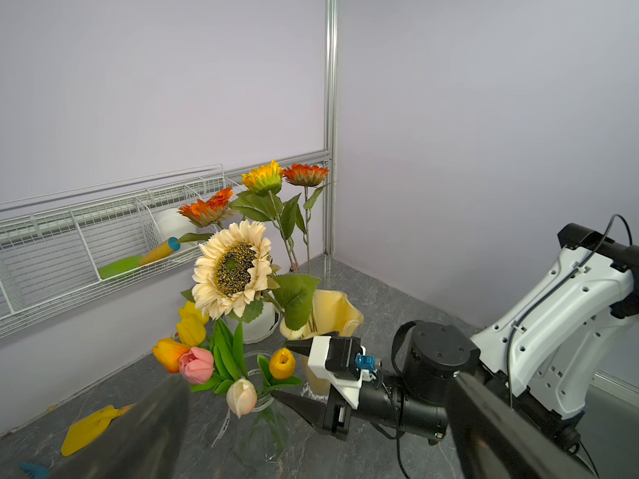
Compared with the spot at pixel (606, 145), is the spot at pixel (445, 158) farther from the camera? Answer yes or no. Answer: Yes
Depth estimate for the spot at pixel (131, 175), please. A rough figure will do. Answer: 58 cm
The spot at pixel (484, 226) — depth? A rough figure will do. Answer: 74 cm
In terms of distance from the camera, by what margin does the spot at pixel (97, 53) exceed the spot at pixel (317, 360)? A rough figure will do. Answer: 21 cm
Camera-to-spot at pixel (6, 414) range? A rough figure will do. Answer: 55 cm
